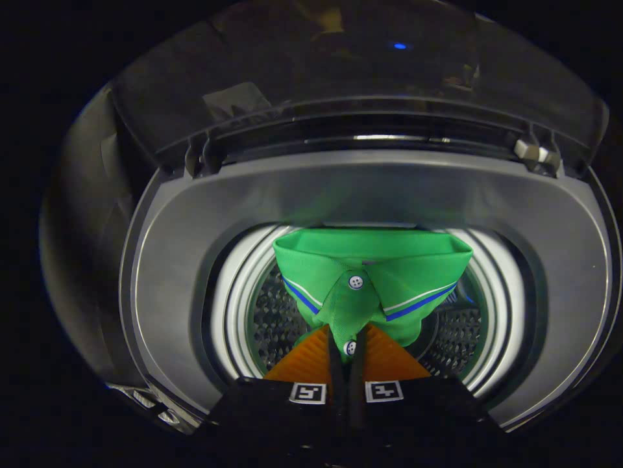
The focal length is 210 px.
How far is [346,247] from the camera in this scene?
0.392ft

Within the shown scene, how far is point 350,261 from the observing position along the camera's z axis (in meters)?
0.118

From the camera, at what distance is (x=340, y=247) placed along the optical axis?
121 millimetres

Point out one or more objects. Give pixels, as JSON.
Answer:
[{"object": "white band", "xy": [232, 293]}, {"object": "green polo shirt", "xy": [374, 273]}, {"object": "white button", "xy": [350, 347]}, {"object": "washing machine", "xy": [341, 188]}, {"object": "perforated steel drum", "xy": [273, 322]}]

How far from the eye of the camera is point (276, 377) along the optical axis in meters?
0.071
